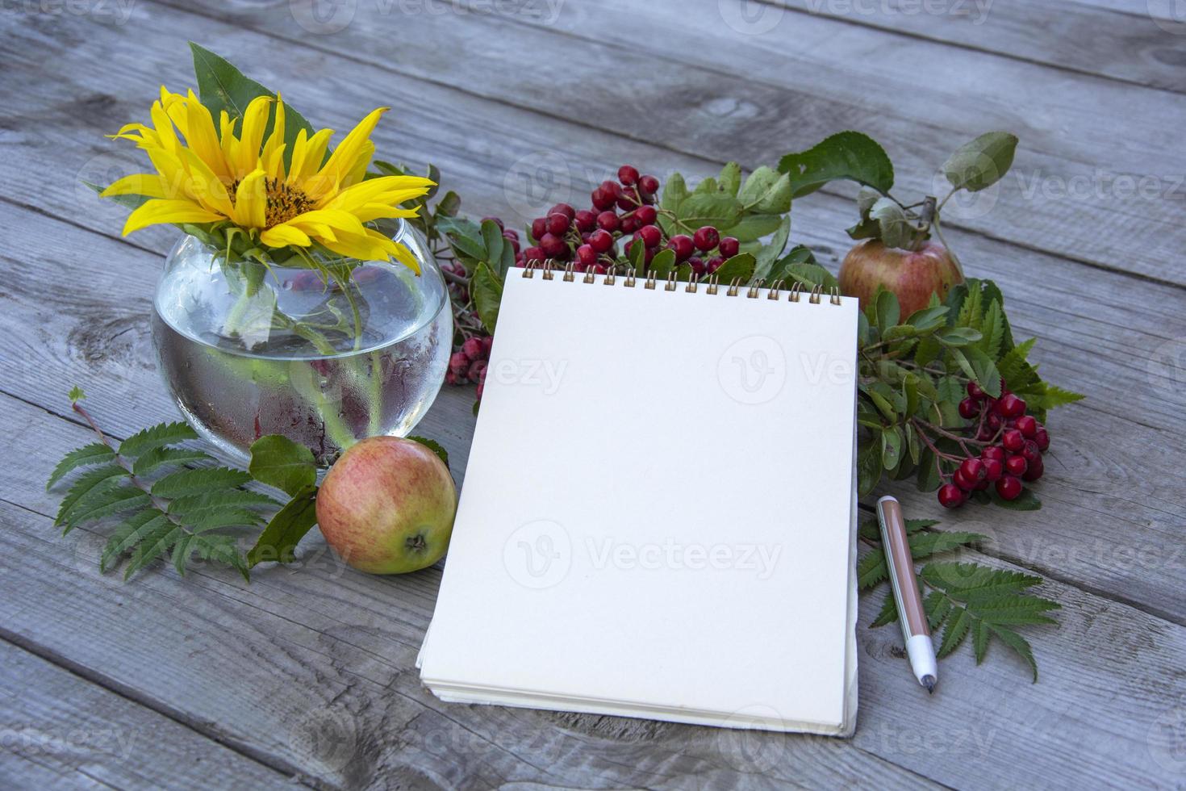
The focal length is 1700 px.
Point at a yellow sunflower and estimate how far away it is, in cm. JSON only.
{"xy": [266, 178], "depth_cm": 67.9}
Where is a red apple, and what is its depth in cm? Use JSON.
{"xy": [388, 505], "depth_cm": 67.7}
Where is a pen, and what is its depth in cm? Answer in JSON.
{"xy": [906, 592], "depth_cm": 69.3}
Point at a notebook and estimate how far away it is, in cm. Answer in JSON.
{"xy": [660, 507], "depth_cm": 69.2}
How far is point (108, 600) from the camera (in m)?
0.69
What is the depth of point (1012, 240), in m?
0.98
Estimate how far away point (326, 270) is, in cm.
68.6
